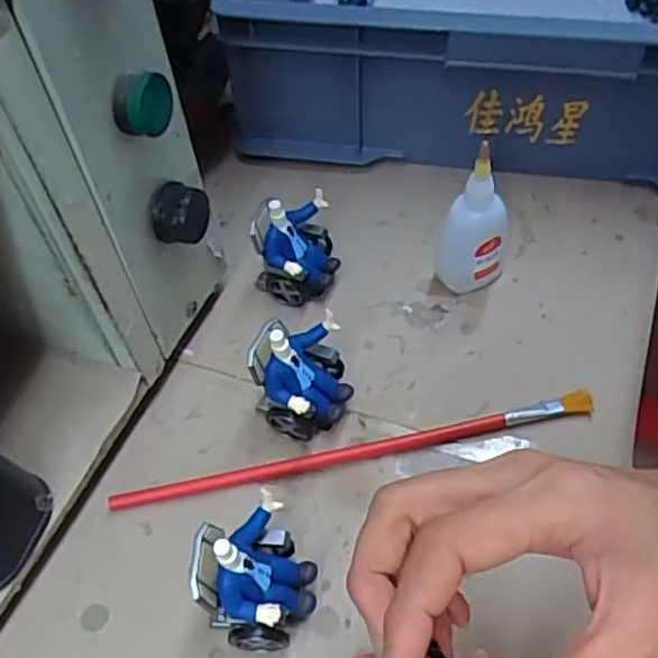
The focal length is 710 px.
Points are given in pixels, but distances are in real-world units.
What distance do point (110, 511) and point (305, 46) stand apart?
0.297m

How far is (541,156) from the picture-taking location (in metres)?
0.491

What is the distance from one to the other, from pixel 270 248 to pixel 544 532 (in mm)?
263

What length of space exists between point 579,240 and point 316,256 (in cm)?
17.5

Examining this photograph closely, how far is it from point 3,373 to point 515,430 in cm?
31.6

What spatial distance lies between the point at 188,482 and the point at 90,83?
200 mm

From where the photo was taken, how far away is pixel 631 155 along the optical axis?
0.473m

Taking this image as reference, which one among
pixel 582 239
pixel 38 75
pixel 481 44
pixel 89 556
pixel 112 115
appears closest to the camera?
pixel 38 75

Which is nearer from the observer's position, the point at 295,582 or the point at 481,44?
the point at 295,582

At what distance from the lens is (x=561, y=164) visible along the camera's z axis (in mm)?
494

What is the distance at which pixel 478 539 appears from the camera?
7.95 inches

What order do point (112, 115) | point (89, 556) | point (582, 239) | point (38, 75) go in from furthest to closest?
point (582, 239), point (89, 556), point (112, 115), point (38, 75)

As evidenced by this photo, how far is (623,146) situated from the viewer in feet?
1.536

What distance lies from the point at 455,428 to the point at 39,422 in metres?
0.224

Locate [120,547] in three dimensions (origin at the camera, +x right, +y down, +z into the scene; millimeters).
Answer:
(-106, 111, 359)

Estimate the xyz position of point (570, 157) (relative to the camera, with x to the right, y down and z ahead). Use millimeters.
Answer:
(166, -118, 488)

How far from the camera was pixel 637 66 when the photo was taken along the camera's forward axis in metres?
0.404

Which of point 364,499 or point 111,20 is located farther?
point 364,499

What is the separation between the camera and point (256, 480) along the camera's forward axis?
1.223ft

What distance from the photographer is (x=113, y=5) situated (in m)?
0.284

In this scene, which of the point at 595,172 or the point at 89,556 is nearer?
the point at 89,556

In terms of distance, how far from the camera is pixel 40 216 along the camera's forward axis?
0.299 meters

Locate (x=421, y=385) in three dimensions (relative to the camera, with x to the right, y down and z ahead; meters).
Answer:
(0.053, 0.032, 0.405)
